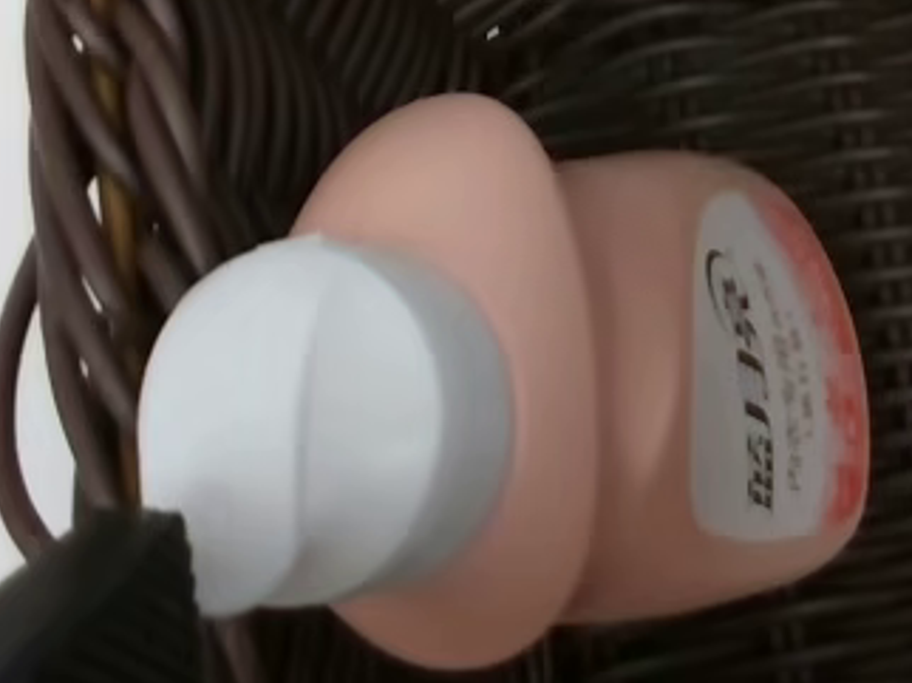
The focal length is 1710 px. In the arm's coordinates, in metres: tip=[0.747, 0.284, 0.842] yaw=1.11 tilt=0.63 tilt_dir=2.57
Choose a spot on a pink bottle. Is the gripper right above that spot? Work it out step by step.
Pink bottle: at (624, 426)
Going straight down, the gripper lands at: (686, 550)
Offset right in the image: about -0.006 m
Offset up in the image: about 0.012 m
Image right, in the arm's axes = (cos(yaw), sin(yaw)) = (cos(1.11), sin(1.11)) = (0.445, 0.896)
Image up, in the arm's axes = (-sin(yaw), cos(yaw)) = (-0.896, 0.445)
Move = offset right * image right + offset up * image up = -0.006 * (0.445, 0.896) + 0.012 * (-0.896, 0.445) = (-0.013, 0.000) m
New position = tip + move = (0.747, 0.284) + (-0.013, 0.000) = (0.734, 0.284) m
Distance to move = sqrt((-0.013)^2 + 0.000^2) = 0.013 m
Lined up (within 0.02 m)? 0.013 < 0.02, so yes
